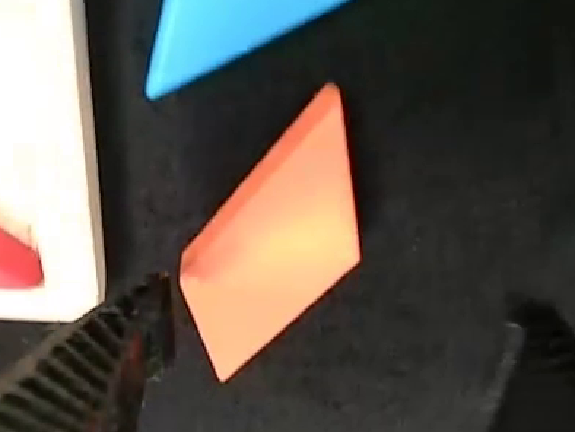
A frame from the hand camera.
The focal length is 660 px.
Q: What's the camera's distance to the surface at (132, 6)? Round it.
A: about 10cm
Q: Tell me if the orange parallelogram located at (275, 234) is nearer to the camera than 20cm. Write 1 for yes and 0 for no.
A: 1
Q: How far off is the orange parallelogram located at (275, 234) from the black table located at (473, 83)? Round it.
A: about 4cm
Q: Identify whichever of the surface at (421, 324) and the wooden tray located at (83, 83) lies farther from the camera.
A: the surface at (421, 324)
Q: Say whether the black table located at (473, 83) sits closer to the lens than the surface at (50, 302) does. Write 1 for yes and 0 for no.
A: 1
Q: What is the depth value of the surface at (269, 75)? Round it.
A: about 11cm
